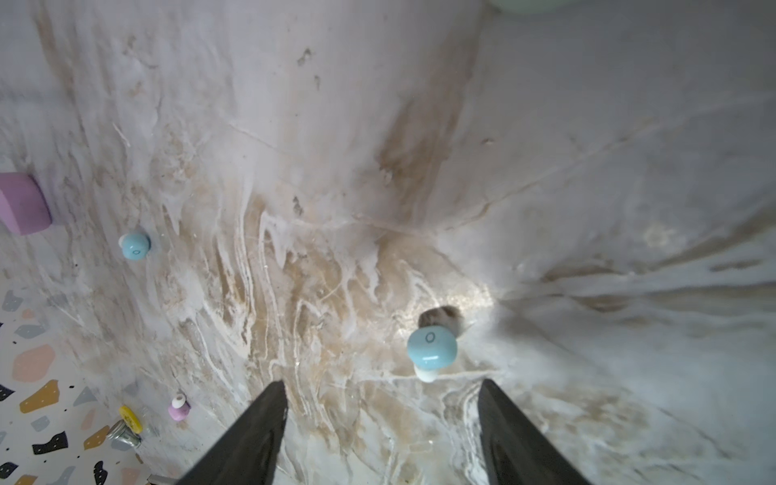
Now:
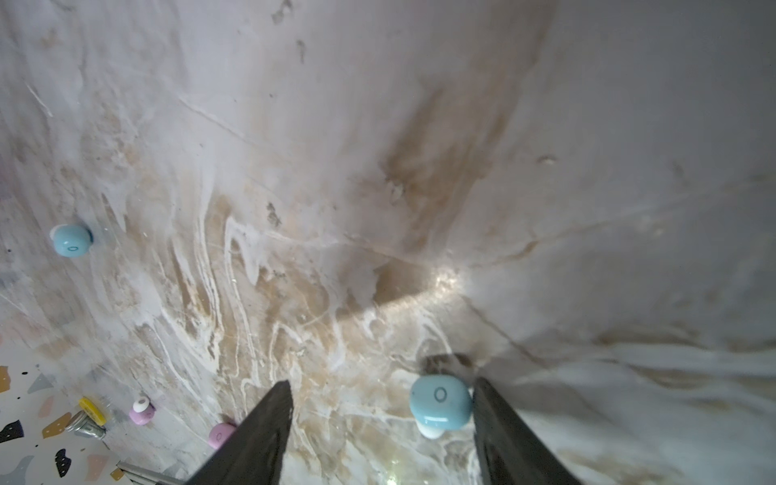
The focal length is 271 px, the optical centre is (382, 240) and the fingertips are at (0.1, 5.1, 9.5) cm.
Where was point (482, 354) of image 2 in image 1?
[463, 304]
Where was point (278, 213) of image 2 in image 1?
[301, 204]
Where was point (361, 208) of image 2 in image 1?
[363, 193]
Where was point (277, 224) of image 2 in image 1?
[300, 213]
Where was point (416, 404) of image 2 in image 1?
[412, 349]
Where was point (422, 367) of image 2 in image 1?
[418, 323]
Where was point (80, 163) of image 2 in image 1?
[147, 181]
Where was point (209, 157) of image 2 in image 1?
[249, 165]
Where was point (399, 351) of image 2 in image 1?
[399, 311]
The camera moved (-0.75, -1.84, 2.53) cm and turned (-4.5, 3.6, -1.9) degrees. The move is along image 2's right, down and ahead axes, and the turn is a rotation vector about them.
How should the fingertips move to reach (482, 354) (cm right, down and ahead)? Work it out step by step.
Match in image 1: (463, 304)
Lens distortion: small
With the camera's turn undone = (463, 304) rotated by (4.5, -3.6, 1.9) degrees = (442, 283)
Shift in y = 283 − 354 = -71 px
Pixels from centre = 283 − 240 = 43 px
Depth = (focal length × move down − pixels from centre × move ahead) / shift = (271 × (-1.84) − 43 × 2.53) / (-71) = (-498.64 − 108.79) / (-71) = -607.43 / (-71) = 8.6 cm
Right of the camera ≈ 3.2 cm
Down from the camera ≈ 3.3 cm
Offset = (right, down, depth) − fingertips = (3.2, 3.3, 8.6) − (0.1, 5.1, 9.5) = (3.1, -1.8, -0.9) cm
If I closed now, would that point be between the fingertips? no
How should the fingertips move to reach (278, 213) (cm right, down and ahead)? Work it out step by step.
Match in image 1: (301, 204)
Lens distortion: small
With the camera's turn undone = (301, 204) rotated by (4.5, -3.6, 1.9) degrees = (282, 178)
Shift in y = 178 − 213 = -35 px
Pixels from centre = 178 − 240 = -62 px
Depth = (focal length × move down − pixels from centre × move ahead) / shift = (271 × (-1.84) − (-62) × 2.53) / (-35) = (-498.64 − (-156.86)) / (-35) = -341.78 / (-35) = 9.8 cm
Right of the camera = (x − centre x) × depth / focal length = (278 − 382) × 9.8 / 271 = -3.8 cm
Down from the camera = (y − centre y) × depth / focal length = (213 − 240) × 9.8 / 271 = -1.0 cm
Offset = (right, down, depth) − fingertips = (-3.8, -1.0, 9.8) − (0.1, 5.1, 9.5) = (-3.9, -6.1, 0.3) cm
If I closed now, would that point be between the fingertips? no
